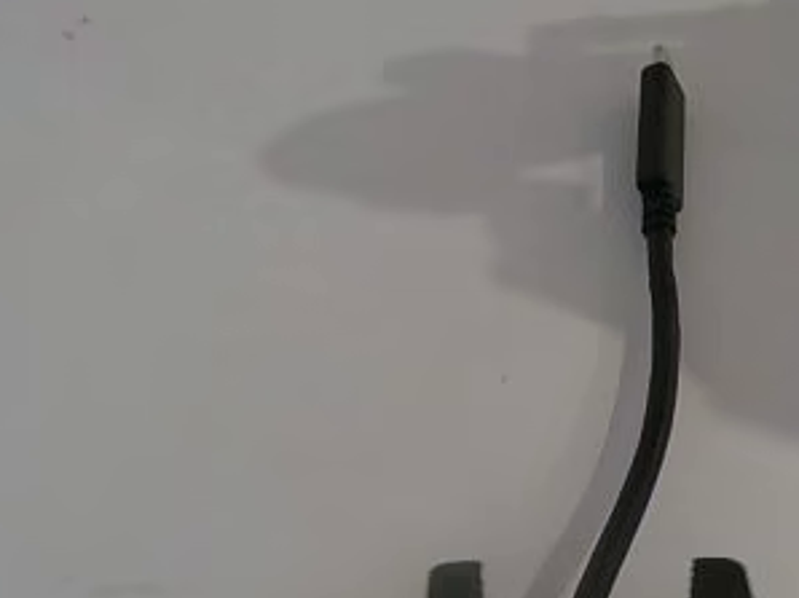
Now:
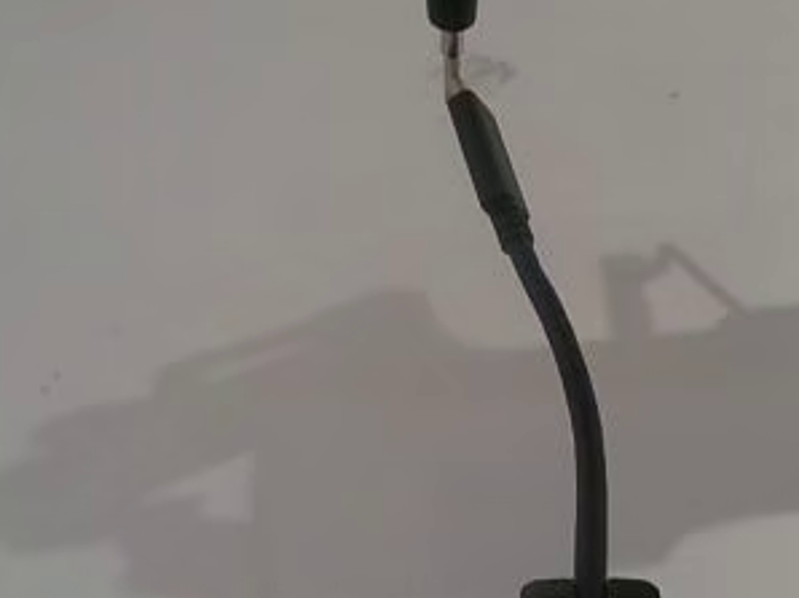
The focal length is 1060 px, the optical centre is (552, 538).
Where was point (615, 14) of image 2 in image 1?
out of view
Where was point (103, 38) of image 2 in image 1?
out of view
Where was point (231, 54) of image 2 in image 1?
out of view
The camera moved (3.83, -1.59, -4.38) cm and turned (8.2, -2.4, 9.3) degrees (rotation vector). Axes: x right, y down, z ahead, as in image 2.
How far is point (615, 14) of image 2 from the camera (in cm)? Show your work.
In image 1: out of view, so can't triangulate
Depth ≈ 37.7 cm
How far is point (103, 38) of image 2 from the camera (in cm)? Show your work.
In image 1: out of view, so can't triangulate
Depth ≈ 38.8 cm
